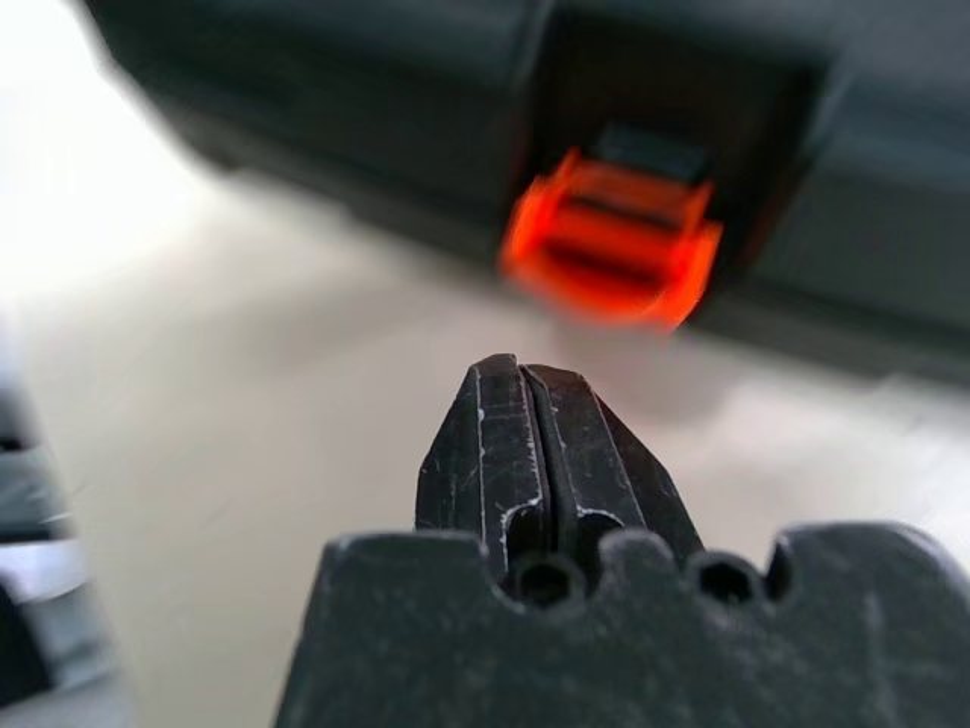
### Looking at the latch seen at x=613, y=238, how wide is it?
29 millimeters.

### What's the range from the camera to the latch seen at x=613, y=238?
86 millimeters.

